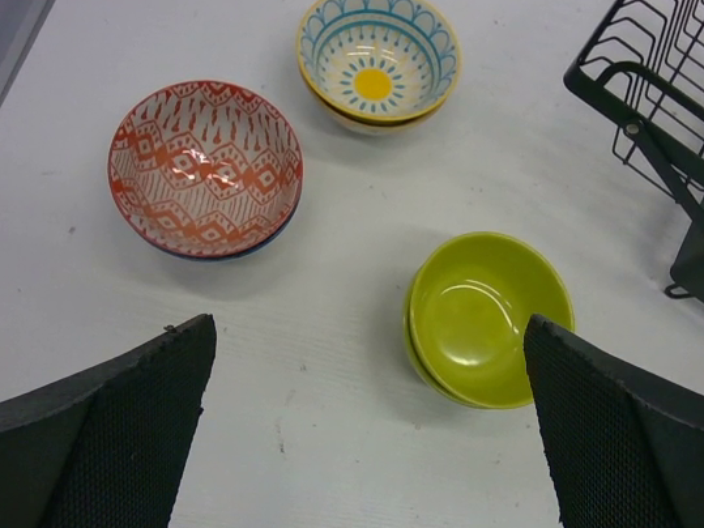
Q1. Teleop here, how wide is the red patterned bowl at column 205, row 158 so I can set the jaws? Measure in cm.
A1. 11.8

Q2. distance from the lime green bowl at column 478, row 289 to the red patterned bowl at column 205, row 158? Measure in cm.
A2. 22.1

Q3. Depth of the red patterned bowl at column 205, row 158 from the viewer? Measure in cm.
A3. 36.9

